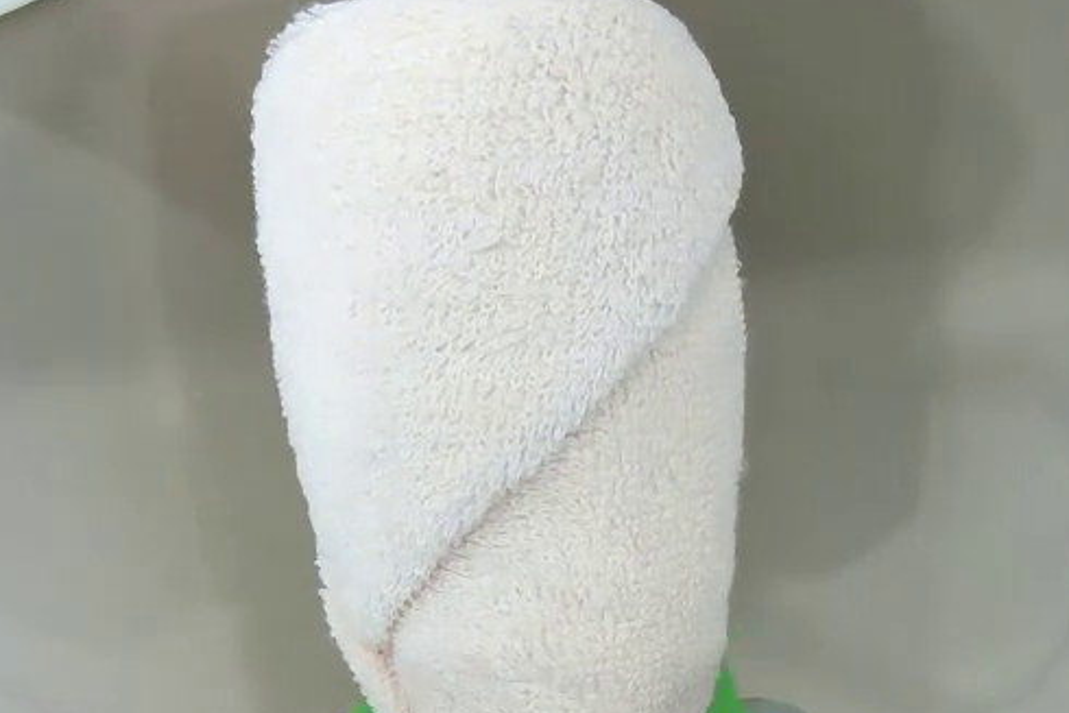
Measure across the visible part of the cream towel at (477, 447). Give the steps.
Actual size ≈ 6.0 cm
Edges: (296, 456), (743, 436)
Size in pixels = √((743 − 296)² + (456 − 436)²) = 447 px
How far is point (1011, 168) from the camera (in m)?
0.140
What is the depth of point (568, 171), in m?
0.088
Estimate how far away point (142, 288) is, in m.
0.159
